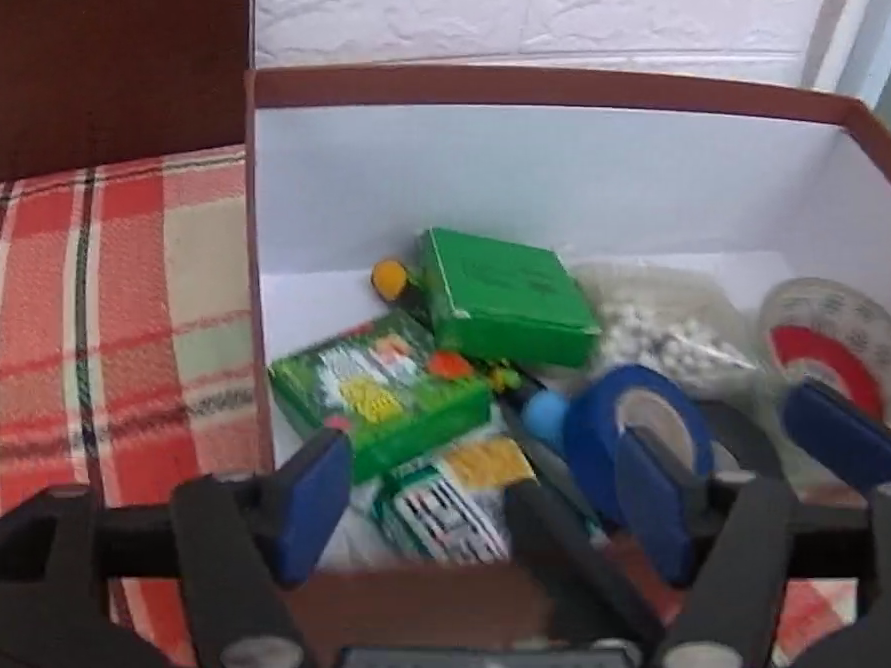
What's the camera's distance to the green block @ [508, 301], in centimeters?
27.5 cm
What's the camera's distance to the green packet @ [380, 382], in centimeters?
25.5 cm
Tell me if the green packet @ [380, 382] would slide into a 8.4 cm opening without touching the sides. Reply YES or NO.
YES
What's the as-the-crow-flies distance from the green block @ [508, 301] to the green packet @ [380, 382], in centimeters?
5.6 cm
